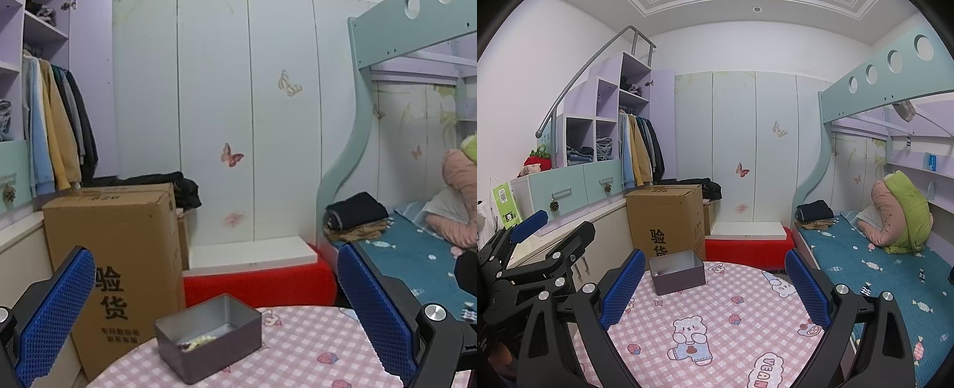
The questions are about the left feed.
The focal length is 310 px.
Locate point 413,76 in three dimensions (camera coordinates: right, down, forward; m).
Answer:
(1.169, -0.735, 1.723)

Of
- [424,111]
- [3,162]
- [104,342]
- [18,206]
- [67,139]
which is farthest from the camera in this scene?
[424,111]

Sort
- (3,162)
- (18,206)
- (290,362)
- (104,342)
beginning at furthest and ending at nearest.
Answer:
(104,342) → (18,206) → (3,162) → (290,362)

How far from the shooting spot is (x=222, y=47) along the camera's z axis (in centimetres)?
159.5

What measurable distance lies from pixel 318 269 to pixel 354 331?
106.2 cm

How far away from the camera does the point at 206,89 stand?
1.632 metres

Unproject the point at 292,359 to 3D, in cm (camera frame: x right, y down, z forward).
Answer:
(8.8, 26.1, 44.2)

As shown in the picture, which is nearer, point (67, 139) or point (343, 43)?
point (67, 139)

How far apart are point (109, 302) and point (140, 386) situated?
749 mm

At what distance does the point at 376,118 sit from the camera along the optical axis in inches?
70.05

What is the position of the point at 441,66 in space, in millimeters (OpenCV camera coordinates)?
(1444, -837, 1721)

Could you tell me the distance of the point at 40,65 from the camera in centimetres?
105.0

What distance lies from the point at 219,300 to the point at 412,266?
1.096m

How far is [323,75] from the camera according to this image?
5.556 feet

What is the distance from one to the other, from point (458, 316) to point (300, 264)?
85.9 centimetres

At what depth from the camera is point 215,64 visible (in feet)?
5.281

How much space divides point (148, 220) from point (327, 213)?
112.1 cm

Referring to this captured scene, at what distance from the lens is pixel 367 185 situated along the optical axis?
1856mm

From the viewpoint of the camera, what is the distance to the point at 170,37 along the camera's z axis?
1.547m

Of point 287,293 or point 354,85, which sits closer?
point 287,293

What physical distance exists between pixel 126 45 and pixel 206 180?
88.7 centimetres

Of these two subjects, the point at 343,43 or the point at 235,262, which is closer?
the point at 235,262

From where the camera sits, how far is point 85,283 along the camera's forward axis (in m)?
0.104
